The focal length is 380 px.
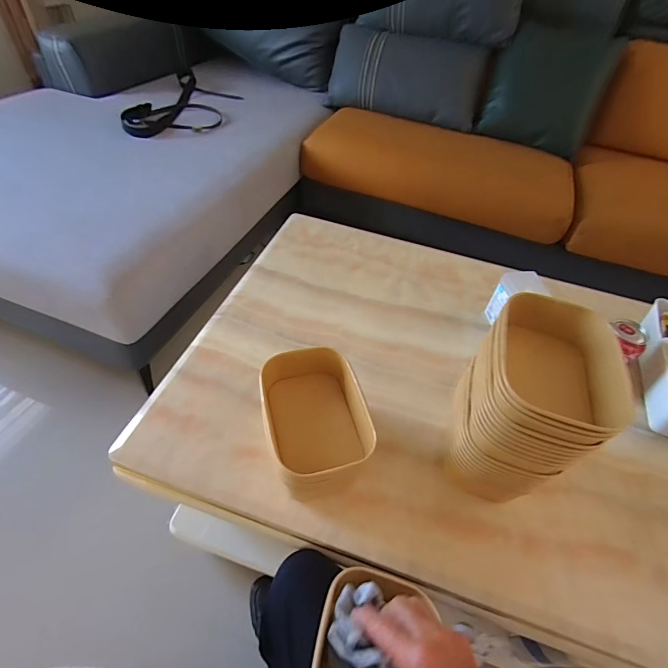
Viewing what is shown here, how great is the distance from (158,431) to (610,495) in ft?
2.064

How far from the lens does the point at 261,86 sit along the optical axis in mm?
1514

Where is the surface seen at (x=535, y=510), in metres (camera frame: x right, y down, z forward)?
(0.265, 0.233, 0.496)

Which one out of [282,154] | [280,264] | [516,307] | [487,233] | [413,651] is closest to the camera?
[413,651]

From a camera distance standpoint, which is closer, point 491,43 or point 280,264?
point 280,264

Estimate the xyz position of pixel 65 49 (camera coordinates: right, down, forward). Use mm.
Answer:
(-879, -931, 1231)

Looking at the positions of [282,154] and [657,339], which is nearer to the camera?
[657,339]

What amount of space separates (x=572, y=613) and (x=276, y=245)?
754mm

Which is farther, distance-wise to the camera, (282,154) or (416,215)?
(416,215)

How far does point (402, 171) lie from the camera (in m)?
1.399

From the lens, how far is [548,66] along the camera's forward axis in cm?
129.9

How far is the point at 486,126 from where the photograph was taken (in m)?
1.464

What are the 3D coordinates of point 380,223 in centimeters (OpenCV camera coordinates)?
(18.7, -44.4, 151.7)

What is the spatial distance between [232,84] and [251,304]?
1277mm

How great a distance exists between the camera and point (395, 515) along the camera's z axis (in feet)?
1.545

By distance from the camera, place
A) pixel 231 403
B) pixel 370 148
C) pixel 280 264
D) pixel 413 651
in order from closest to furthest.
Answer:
1. pixel 413 651
2. pixel 231 403
3. pixel 280 264
4. pixel 370 148

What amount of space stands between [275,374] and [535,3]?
154.8 cm

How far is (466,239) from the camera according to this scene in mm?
1512

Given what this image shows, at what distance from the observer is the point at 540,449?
37.1cm

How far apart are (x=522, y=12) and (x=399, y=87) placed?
44.3cm

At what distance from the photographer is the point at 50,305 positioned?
31.41 inches

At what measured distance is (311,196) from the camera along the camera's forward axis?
1.453 metres
